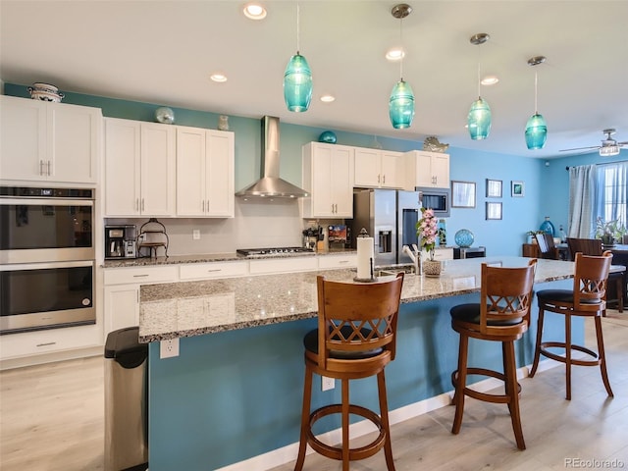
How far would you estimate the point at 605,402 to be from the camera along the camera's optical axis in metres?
2.49

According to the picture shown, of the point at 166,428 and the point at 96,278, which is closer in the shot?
the point at 166,428

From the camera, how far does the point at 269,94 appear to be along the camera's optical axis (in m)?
3.57

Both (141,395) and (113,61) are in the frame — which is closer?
(141,395)

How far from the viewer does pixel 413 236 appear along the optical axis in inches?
192

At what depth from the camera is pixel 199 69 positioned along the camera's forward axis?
300cm

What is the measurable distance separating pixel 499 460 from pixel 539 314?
1.38 m

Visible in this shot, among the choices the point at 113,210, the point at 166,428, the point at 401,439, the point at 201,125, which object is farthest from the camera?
the point at 201,125

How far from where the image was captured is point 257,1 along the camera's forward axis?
2.06 meters

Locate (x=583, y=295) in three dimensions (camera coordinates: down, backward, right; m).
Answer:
(0.44, -2.48, 1.95)

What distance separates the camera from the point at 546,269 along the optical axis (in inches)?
110

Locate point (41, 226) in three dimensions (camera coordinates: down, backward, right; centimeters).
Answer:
(-8, -306, -242)

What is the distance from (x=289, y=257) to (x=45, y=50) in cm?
283

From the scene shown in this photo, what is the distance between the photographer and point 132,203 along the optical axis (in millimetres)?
3615

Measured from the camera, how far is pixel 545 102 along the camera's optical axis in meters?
3.80

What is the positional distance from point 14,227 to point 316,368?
9.84ft

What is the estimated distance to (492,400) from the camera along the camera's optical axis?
2.01 metres

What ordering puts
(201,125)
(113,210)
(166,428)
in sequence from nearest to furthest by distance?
(166,428) → (113,210) → (201,125)

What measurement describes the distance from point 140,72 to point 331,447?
128 inches

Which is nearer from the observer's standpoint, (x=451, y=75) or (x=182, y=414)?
(x=182, y=414)

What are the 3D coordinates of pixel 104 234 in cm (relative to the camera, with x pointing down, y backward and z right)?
(-2, -353, -215)

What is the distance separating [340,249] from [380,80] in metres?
2.26

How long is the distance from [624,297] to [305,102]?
608cm
